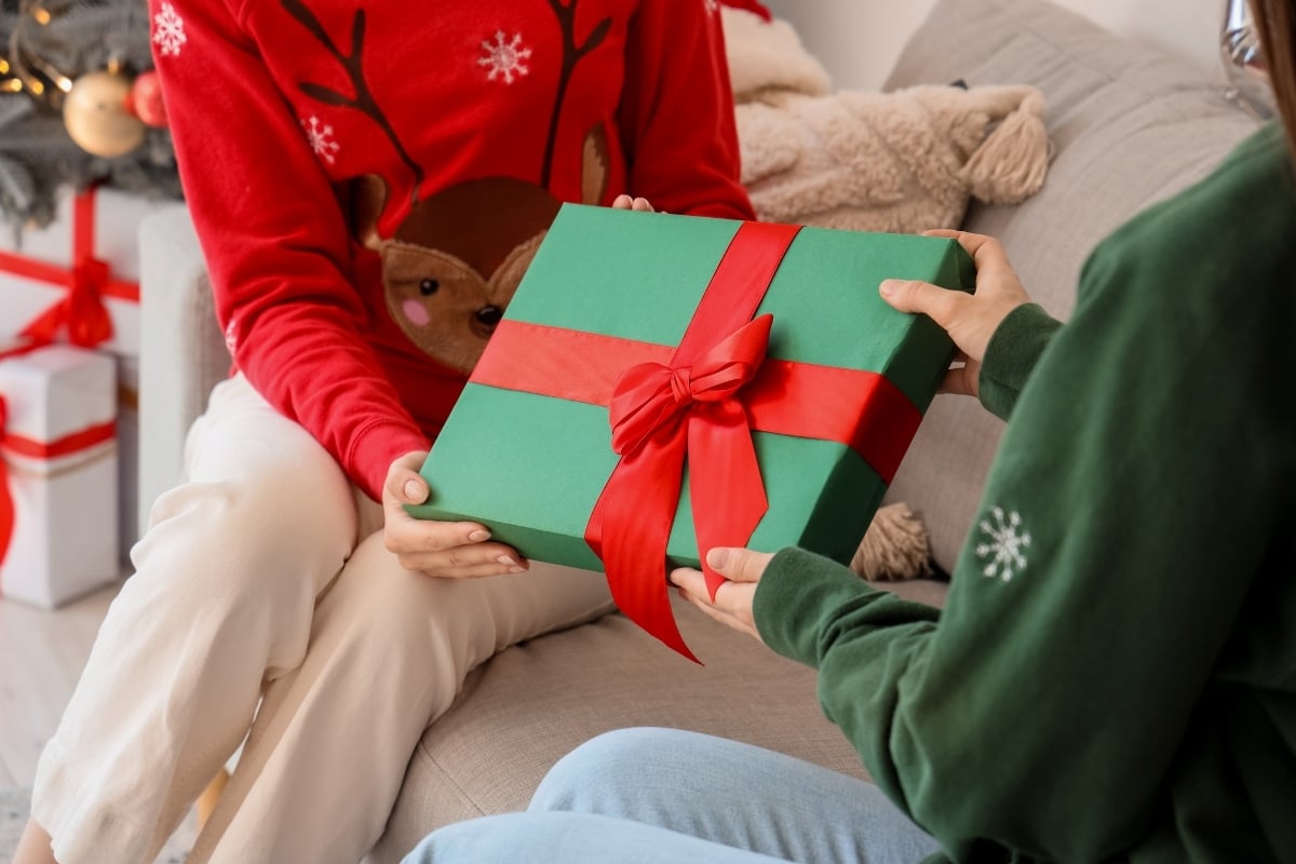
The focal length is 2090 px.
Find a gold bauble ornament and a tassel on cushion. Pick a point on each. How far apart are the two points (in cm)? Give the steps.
Gold bauble ornament: at (103, 115), depth ≈ 203.8 cm
Tassel on cushion: at (1011, 156), depth ≈ 166.5 cm
Offset in the image plane ≈ 82.4 cm
Depth offset = 203.8 − 166.5 = 37.3 cm
Total distance = √(offset in the image plane² + depth offset²) = √(82.4² + 37.3²) = 90.4 cm
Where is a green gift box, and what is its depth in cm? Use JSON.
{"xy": [659, 349], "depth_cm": 128.1}
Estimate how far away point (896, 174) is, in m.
1.713
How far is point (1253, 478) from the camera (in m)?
0.907
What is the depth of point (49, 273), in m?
2.193
